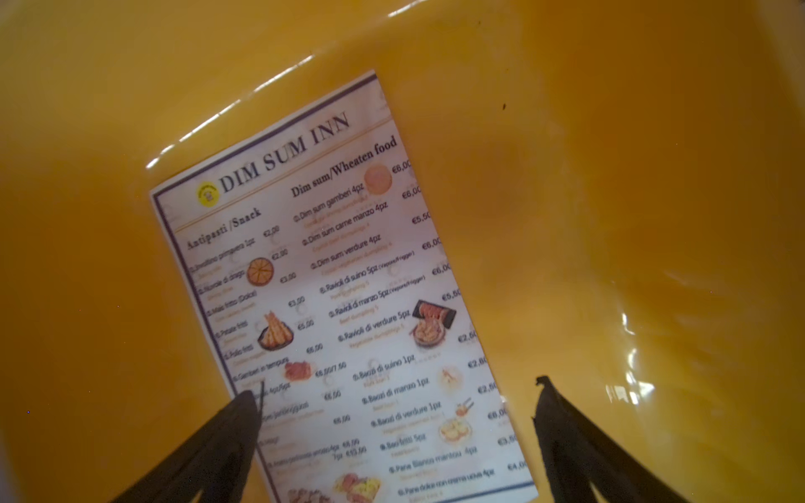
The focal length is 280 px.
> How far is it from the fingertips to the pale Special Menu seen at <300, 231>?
92 mm.
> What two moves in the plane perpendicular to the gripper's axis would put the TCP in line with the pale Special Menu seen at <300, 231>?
Left by 50 mm, up by 29 mm.
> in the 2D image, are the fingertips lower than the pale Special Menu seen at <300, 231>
Yes.
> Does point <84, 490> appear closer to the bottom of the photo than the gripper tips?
Yes.
